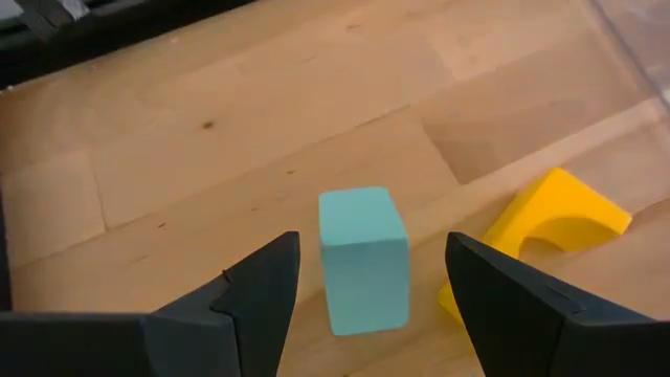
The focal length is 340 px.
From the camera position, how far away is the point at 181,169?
0.15m

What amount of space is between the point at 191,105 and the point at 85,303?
0.319 feet

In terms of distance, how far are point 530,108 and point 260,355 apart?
16.7cm

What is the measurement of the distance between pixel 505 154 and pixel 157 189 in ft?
0.53

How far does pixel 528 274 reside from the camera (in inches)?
2.96

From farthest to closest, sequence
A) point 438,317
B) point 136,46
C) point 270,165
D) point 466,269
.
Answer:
point 136,46
point 270,165
point 438,317
point 466,269

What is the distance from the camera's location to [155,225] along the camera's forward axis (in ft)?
0.47

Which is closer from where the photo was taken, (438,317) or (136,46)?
(438,317)

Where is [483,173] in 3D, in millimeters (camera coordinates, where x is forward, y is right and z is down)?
(156, 67, -8)

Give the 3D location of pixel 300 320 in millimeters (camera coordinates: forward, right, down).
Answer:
(132, -14, 51)

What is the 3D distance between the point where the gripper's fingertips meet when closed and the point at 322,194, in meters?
0.04

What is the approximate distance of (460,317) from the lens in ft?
0.42

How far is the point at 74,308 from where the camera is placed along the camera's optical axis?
0.13 meters

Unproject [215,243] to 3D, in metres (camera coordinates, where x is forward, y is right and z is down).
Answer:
(0.142, -0.052, 0.022)

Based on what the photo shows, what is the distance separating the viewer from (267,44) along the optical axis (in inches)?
7.13

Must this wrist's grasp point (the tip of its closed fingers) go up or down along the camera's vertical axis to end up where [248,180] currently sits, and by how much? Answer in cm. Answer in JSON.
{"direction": "up", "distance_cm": 2.4}

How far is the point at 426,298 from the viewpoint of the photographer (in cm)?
13.5

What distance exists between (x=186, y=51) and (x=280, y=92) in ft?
0.19

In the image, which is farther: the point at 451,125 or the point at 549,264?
the point at 451,125

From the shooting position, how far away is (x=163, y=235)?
0.469ft

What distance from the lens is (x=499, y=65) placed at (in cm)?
17.8

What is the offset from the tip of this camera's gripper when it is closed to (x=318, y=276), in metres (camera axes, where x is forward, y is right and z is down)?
(0.028, -0.018, 0.016)

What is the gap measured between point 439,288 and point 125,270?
0.13m

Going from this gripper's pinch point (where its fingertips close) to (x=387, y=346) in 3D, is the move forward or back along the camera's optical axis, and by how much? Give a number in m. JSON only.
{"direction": "forward", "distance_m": 0.020}

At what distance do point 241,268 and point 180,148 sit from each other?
4.02 inches

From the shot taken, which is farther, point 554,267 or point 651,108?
point 651,108

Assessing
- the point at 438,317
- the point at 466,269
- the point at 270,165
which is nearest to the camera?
the point at 466,269
